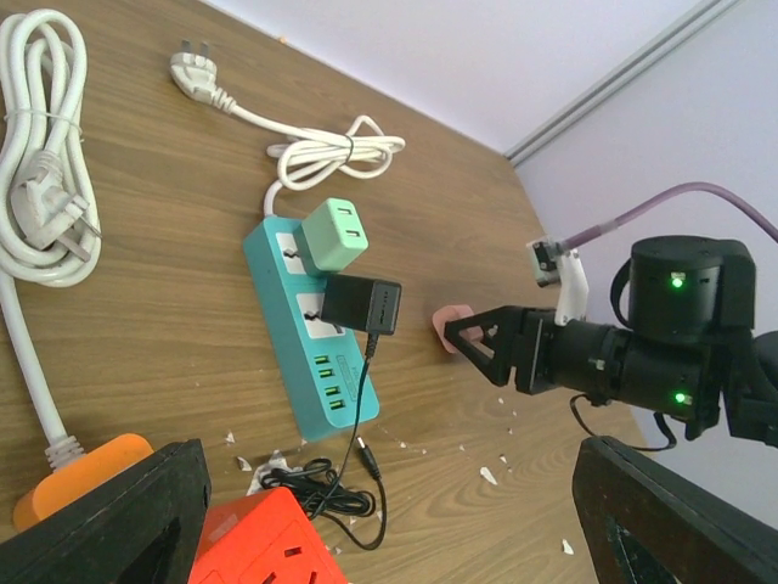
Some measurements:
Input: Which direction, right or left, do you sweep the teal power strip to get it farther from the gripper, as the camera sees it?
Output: left
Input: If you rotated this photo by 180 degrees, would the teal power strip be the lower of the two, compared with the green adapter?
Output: no
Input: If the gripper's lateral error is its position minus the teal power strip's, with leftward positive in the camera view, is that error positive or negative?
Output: negative
